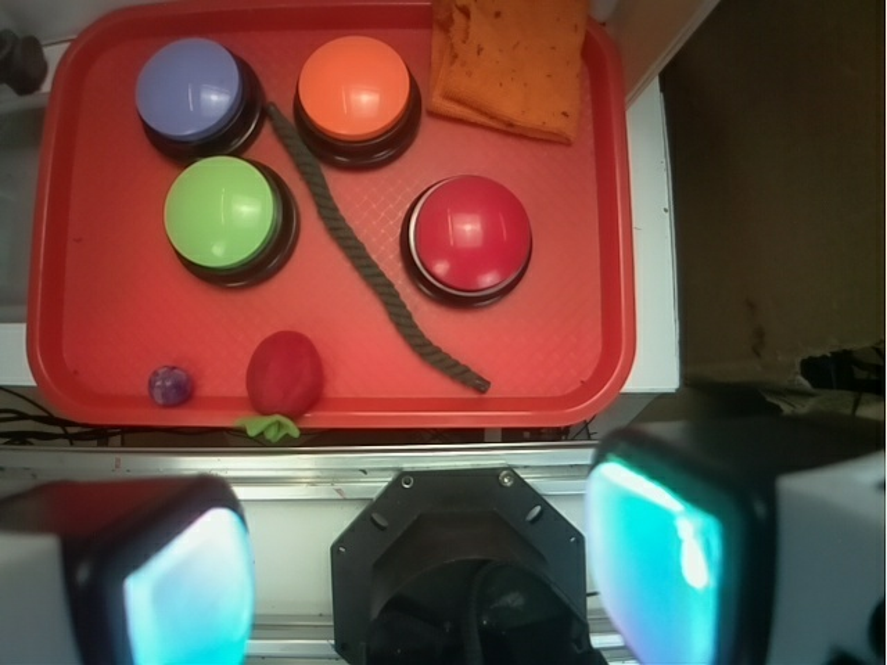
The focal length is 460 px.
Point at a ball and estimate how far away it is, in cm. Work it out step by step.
Pixel: (171, 387)
Opposite edges: (148, 386), (191, 386)
Span in pixels = 191 − 148 = 43 px
True span ≈ 2.5 cm
Distance = focal length × true span ÷ span in pixels = 460 × 2.5 ÷ 43 = 26.7 cm
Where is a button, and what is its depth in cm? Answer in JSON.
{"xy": [196, 90], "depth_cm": 28.6}
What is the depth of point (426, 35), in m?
0.33
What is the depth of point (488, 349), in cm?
31.1
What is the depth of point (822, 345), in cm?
28.2
